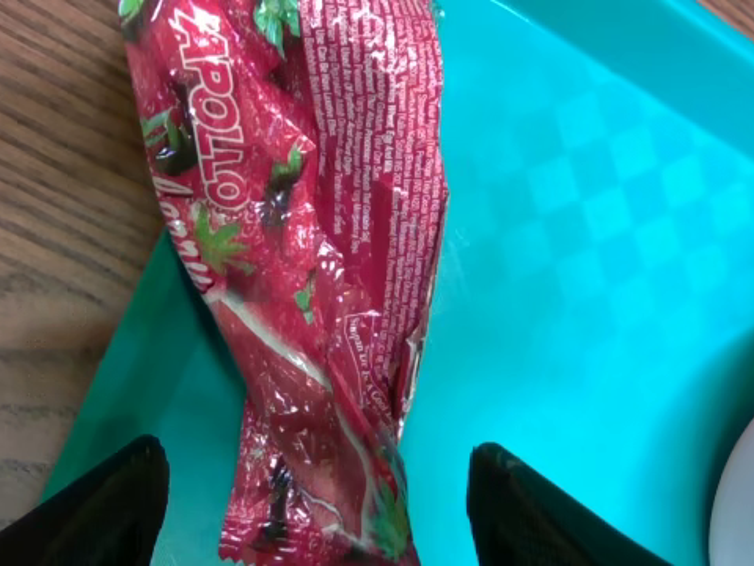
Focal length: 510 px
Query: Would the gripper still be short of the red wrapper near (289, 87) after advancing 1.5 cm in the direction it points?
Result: yes
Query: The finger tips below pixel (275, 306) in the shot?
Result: yes
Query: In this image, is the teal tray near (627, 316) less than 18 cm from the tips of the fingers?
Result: yes
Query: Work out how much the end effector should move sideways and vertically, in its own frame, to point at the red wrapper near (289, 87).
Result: left by 0.5 cm, up by 6.4 cm
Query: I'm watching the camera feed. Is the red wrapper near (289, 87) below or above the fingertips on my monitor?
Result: above
